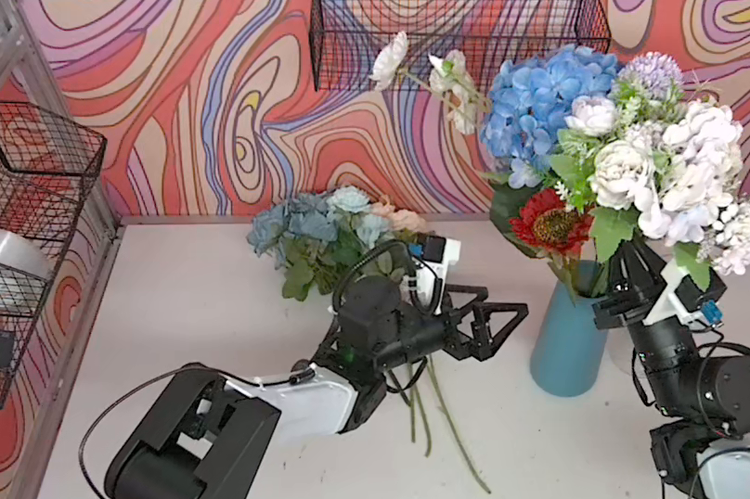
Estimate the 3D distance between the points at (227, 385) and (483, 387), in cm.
52.9
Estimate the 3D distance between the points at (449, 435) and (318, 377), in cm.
33.6
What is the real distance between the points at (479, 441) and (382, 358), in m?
0.252
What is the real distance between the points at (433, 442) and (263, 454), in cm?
44.7
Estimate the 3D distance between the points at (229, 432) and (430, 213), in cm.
81.4
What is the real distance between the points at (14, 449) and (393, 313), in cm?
63.3
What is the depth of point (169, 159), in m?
1.185
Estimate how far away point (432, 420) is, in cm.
97.4
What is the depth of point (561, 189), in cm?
60.4
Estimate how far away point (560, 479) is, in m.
0.919
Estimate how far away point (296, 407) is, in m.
0.616
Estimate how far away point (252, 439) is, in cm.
51.6
